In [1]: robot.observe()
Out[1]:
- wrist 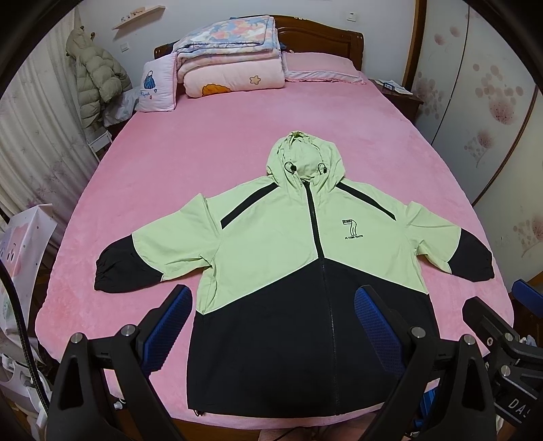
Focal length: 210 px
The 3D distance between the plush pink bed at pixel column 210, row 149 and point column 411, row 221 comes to 74.7 cm.
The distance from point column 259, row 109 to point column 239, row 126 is 18.5 cm.
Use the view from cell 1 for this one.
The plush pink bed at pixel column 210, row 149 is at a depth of 74.7 cm.
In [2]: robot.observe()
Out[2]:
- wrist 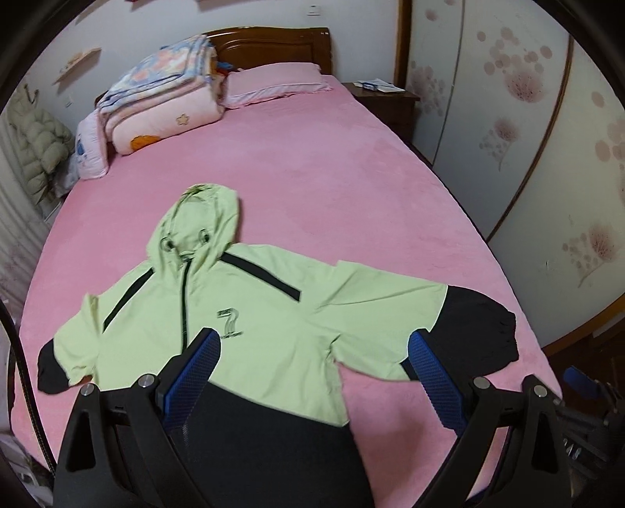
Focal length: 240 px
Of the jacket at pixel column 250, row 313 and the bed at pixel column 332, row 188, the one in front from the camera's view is the jacket.
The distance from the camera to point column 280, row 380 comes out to 35.5 cm.
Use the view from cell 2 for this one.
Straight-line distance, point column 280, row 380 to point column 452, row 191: 158.0 cm.
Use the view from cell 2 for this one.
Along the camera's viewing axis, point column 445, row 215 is 56.1 cm out.
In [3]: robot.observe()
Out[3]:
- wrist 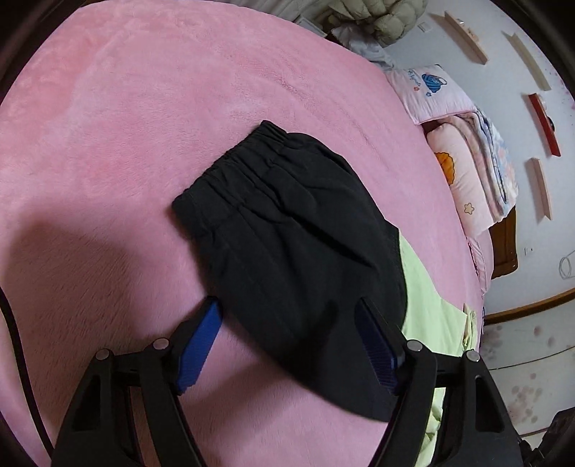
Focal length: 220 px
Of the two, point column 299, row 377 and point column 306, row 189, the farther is point column 306, row 189.
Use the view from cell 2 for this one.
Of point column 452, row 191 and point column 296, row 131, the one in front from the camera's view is point column 296, row 131.
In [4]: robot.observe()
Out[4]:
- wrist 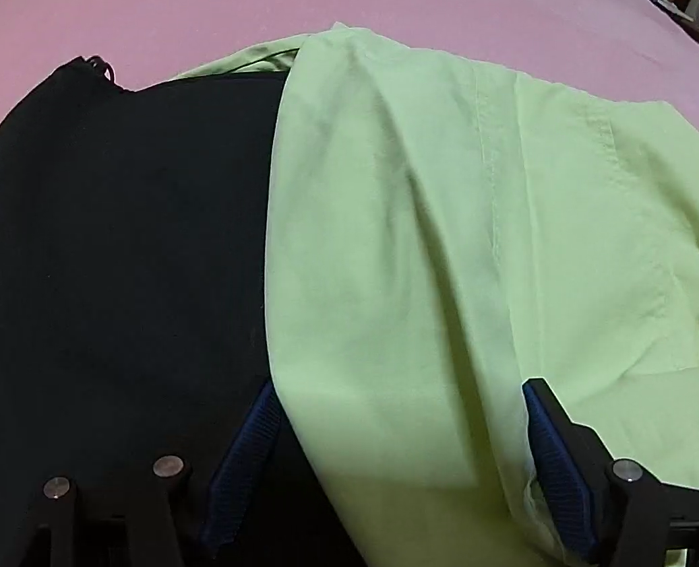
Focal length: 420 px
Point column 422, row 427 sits 11.1 cm from the camera.
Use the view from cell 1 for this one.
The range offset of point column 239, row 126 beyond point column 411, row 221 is 32.3 cm.
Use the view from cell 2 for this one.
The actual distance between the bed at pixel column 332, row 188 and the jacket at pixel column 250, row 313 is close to 39.6 cm.
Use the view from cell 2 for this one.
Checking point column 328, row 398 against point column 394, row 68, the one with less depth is point column 328, row 398.
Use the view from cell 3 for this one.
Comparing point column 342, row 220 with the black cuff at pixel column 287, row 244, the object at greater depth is point column 342, row 220.
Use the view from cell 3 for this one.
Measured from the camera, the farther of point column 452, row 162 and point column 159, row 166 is point column 452, row 162.
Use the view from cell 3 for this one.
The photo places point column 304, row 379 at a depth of 11.4 cm.
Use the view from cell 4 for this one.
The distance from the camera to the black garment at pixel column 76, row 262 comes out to 15.2 cm.
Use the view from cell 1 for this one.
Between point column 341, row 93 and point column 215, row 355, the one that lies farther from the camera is point column 341, row 93.
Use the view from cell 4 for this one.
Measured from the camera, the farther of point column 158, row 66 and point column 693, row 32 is point column 693, row 32.
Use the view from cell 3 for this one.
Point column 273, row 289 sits 11.2 cm from the camera.
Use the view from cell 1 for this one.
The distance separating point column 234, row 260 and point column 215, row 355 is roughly 22.3 cm.
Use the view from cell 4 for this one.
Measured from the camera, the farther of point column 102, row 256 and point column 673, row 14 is point column 673, row 14.
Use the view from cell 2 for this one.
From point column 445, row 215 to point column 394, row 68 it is 172.3 cm.
